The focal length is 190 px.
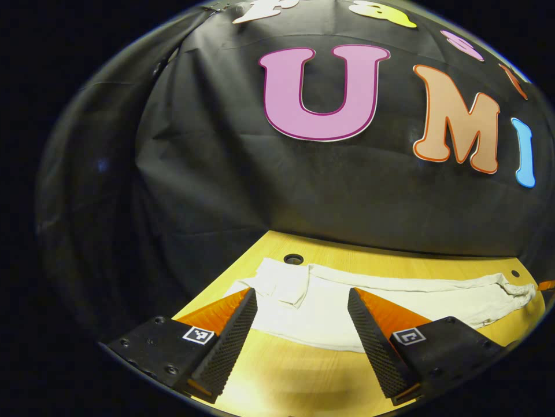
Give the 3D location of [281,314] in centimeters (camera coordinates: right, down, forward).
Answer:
(0.0, 23.3, 30.6)

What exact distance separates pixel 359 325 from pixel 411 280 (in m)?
0.38

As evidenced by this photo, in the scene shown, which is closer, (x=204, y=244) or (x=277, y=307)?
(x=277, y=307)

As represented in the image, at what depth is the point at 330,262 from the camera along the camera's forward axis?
45.0 cm

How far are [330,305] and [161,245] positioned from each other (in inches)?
21.59

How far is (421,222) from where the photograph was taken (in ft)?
1.26

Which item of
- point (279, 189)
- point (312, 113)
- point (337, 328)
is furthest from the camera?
point (279, 189)

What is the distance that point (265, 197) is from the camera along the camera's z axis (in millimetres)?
537

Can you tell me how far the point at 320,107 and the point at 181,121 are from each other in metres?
0.41

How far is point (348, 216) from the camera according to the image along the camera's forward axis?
1.530 feet

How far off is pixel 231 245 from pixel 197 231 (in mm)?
123

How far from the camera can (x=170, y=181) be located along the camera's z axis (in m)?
0.51

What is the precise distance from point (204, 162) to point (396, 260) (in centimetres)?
64.5

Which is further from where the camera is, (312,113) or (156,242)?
(156,242)

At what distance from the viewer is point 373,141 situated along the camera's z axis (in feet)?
1.15

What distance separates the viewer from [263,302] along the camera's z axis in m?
0.33

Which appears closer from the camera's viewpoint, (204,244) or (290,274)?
(290,274)

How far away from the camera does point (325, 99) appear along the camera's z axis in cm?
34.7

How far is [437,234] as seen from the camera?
376 mm

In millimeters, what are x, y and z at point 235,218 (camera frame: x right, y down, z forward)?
(-133, 35, 571)

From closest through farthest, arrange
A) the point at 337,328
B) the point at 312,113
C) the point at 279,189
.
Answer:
the point at 337,328 → the point at 312,113 → the point at 279,189

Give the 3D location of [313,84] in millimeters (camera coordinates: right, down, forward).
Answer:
(70, -331, 339)

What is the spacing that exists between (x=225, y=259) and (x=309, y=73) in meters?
0.67
